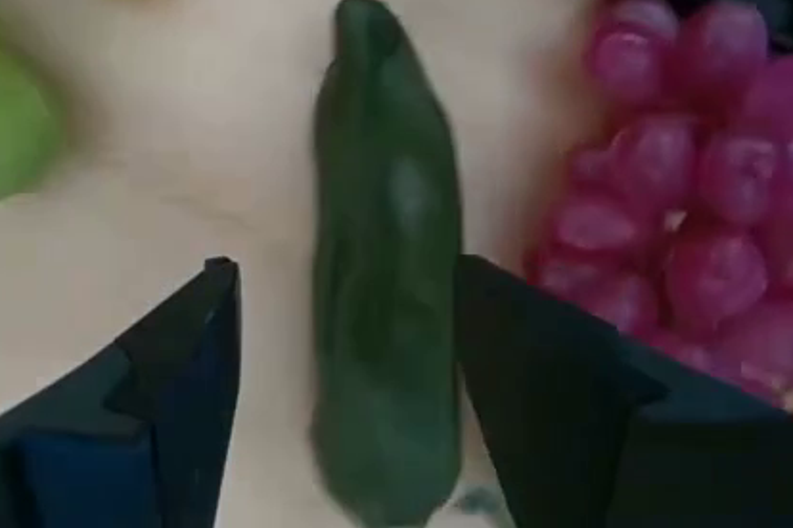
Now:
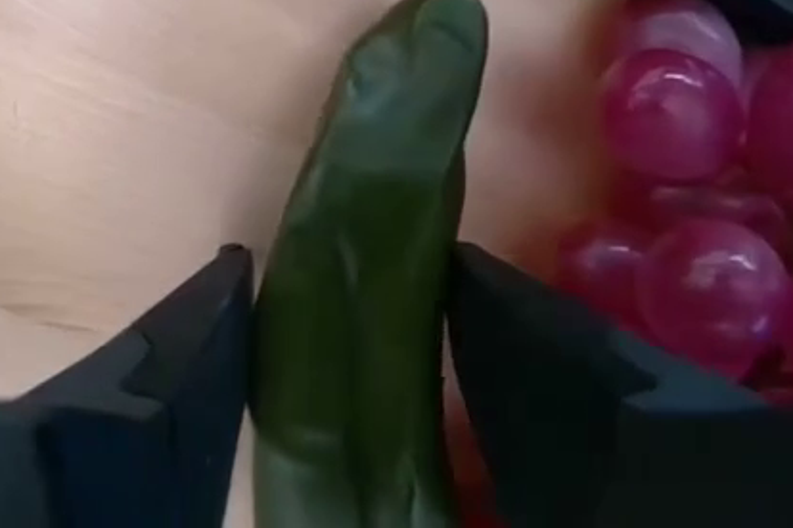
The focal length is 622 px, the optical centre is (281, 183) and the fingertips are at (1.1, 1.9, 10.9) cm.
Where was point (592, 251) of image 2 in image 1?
[589, 154]
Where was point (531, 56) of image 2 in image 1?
[549, 38]
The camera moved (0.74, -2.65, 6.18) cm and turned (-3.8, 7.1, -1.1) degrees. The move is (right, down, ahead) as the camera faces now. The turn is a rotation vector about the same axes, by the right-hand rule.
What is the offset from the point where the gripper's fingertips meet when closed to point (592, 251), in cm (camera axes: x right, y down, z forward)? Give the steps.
In image 1: (589, 154)
Lens distortion: small
With the camera's turn undone = (589, 154) rotated by (3.8, -7.1, 1.1) degrees = (500, 120)
Shift in y = 120 - 251 = -131 px
Pixels from centre = 120 - 183 = -63 px
Depth = (focal length * move down - pixels from centre * move ahead) / shift = (622 * (-2.65) - (-63) * 6.18) / (-131) = (-1648.3 - (-389.34)) / (-131) = -1258.96 / (-131) = 9.6 cm
Right of the camera = (x - centre x) * depth / focal length = (592 - 281) * 9.6 / 622 = 4.8 cm
Down from the camera = (y - centre y) * depth / focal length = (251 - 183) * 9.6 / 622 = 1.0 cm
Offset = (right, down, depth) - fingertips = (4.8, 1.0, 9.6) - (1.1, 1.9, 10.9) = (3.7, -0.9, -1.3) cm
Would closing now pinch that exact spot? maybe
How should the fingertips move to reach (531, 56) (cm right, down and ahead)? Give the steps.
In image 1: (549, 38)
Lens distortion: small
With the camera's turn undone = (549, 38) rotated by (3.8, -7.1, 1.1) degrees = (468, 6)
Shift in x = 468 - 531 = -63 px
Pixels from centre = 468 - 281 = 187 px
Depth = (focal length * move right - pixels from centre * move ahead) / shift = (622 * 0.74 - 187 * 6.18) / (-63) = (460.28 - 1155.66) / (-63) = -695.38 / (-63) = 11.0 cm
Right of the camera = (x - centre x) * depth / focal length = (531 - 281) * 11.0 / 622 = 4.4 cm
Down from the camera = (y - centre y) * depth / focal length = (56 - 183) * 11.0 / 622 = -2.2 cm
Offset = (right, down, depth) - fingertips = (4.4, -2.2, 11.0) - (1.1, 1.9, 10.9) = (3.3, -4.1, 0.1) cm
Would closing now pinch that exact spot? no
